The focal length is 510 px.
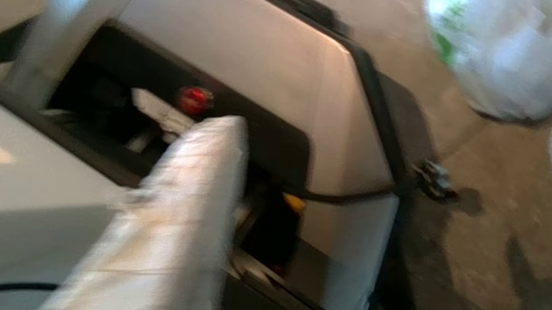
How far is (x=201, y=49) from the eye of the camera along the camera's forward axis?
52.0cm

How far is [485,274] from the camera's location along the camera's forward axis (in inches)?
27.36

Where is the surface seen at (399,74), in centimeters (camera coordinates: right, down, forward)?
(17.5, -11.5, 70.6)

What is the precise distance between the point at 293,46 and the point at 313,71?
0.030 m

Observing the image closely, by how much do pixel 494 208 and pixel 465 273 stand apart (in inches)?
4.22

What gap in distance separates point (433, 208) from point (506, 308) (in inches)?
7.13

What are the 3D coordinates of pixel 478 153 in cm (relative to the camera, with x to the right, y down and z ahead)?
(28.1, -0.2, 67.5)

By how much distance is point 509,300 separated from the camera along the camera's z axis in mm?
686

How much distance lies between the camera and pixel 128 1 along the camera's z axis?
542mm

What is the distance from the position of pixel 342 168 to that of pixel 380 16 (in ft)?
1.037

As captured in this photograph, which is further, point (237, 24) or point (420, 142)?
point (420, 142)

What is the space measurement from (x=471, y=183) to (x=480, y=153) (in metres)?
0.046

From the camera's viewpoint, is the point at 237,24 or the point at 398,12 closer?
the point at 237,24

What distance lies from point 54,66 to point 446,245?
1.778 ft

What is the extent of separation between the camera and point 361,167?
0.480 meters

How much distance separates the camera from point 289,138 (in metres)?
0.499

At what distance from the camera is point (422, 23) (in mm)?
684

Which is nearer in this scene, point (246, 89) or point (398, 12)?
point (246, 89)

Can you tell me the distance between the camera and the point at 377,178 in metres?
0.478

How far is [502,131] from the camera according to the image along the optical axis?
2.156ft

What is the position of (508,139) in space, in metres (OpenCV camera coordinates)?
(0.316, -0.021, 0.656)
